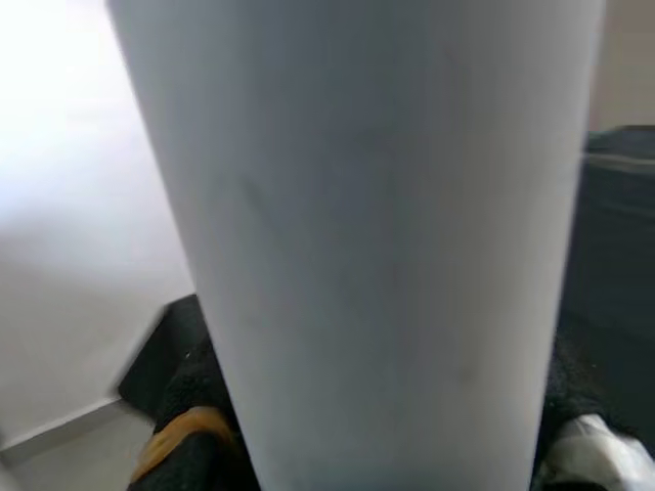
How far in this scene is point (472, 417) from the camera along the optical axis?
0.187ft

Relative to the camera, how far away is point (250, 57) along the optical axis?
39 mm

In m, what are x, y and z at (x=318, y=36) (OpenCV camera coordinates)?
(-0.001, -0.018, 0.037)

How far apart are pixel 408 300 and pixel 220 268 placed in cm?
2.3

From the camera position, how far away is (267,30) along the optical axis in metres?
0.038

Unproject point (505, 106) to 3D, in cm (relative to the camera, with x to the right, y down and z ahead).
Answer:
(1.7, -1.3, 4.1)

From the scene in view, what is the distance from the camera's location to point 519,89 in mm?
40

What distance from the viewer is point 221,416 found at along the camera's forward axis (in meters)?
0.063

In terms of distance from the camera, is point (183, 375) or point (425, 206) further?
point (183, 375)

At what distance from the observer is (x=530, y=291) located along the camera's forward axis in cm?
5.1

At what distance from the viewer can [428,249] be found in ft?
0.149

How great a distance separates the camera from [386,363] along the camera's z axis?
5.2 cm

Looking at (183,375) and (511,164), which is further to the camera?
(183,375)

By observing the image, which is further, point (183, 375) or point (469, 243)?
point (183, 375)

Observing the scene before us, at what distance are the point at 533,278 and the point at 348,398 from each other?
0.028 metres

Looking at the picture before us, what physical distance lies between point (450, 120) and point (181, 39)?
27mm

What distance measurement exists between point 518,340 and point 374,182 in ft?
0.097

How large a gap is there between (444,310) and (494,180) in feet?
0.052

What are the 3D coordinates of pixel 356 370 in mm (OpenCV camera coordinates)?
(4, 16, 53)

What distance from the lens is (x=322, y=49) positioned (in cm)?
3.8
